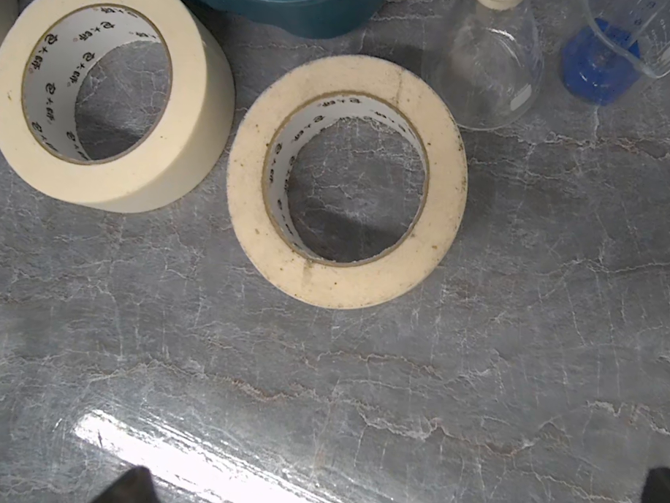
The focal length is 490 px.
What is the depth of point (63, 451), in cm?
26.6
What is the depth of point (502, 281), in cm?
26.2
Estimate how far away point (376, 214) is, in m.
0.272
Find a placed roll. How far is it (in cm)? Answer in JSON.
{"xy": [346, 87], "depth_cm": 24.5}
